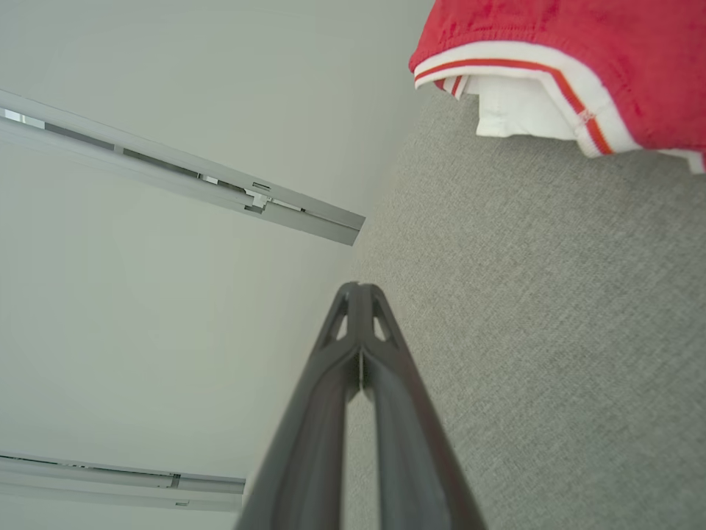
Q1. The garment located at x=620, y=66 is how far from the spot at x=448, y=186, in cm? No need to be exact.
A1. 15

Q2. Verify: the garment located at x=620, y=66 has smaller depth from the camera than the spot at x=528, y=298.
A2. yes

Q3. Find the distance between the spot at x=448, y=186 and the camera. Use cm. No need to be exact.
A3. 27

Q4. Please give distance of the spot at x=593, y=271 from the spot at x=560, y=61. Use cm. No need to be exact.
A4. 8

